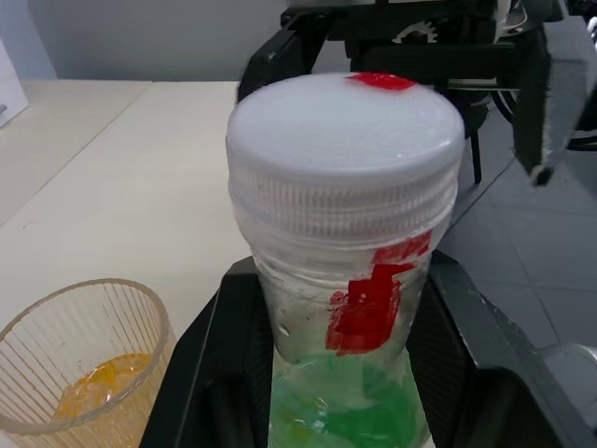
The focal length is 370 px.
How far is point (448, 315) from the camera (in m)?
0.06
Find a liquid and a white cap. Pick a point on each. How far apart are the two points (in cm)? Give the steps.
Liquid: at (371, 410), depth: about 8.8 cm
White cap: at (299, 130), depth: about 5.8 cm
Offset in the image plane: about 6.2 cm
Depth offset = 8.8 - 5.8 = 3.0 cm
Distance = sqrt(offset in the image plane^2 + depth offset^2) = sqrt(6.2^2 + 3.0^2) = 6.9 cm
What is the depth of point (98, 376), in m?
0.20
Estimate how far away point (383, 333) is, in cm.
6.6
